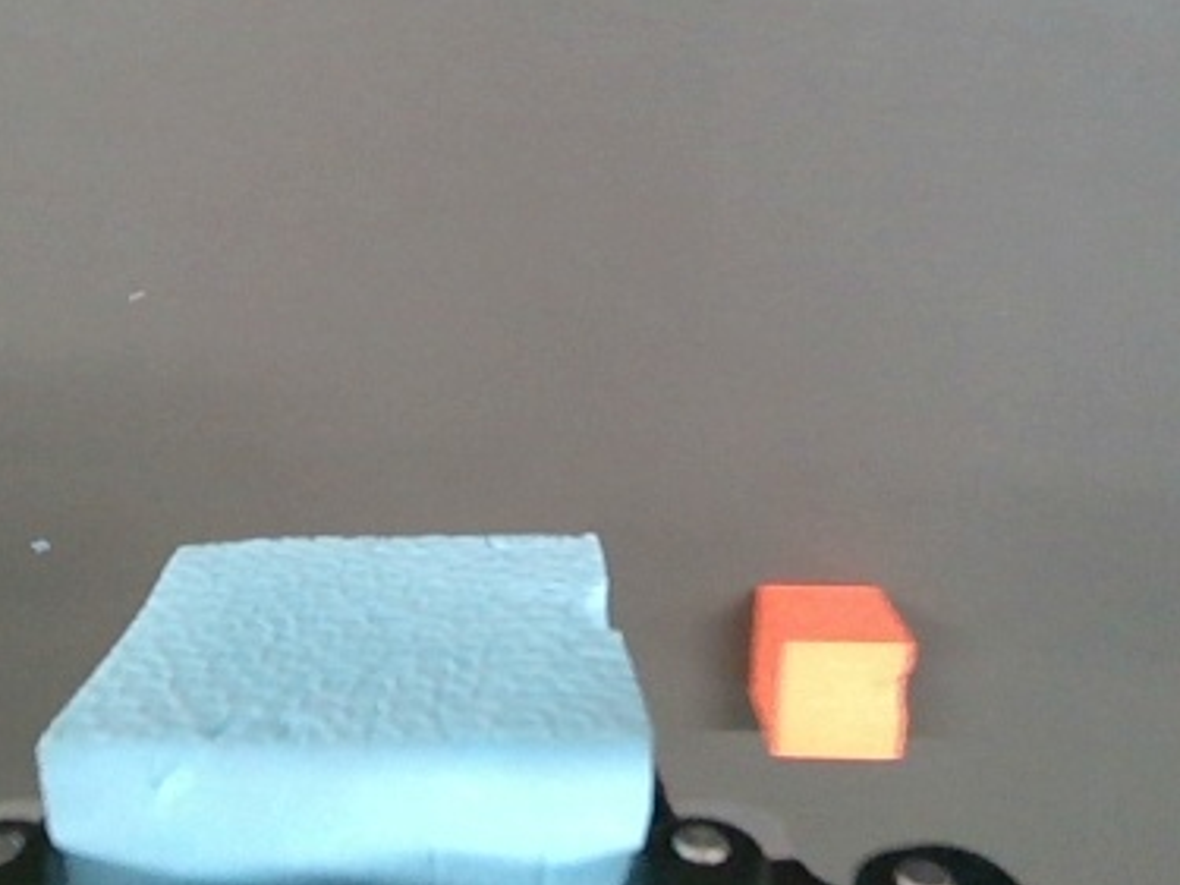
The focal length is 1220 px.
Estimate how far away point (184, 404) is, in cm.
62.6
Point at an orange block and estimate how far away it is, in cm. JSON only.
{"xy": [829, 644], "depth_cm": 57.6}
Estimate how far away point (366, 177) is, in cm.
59.4
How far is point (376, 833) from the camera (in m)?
0.143
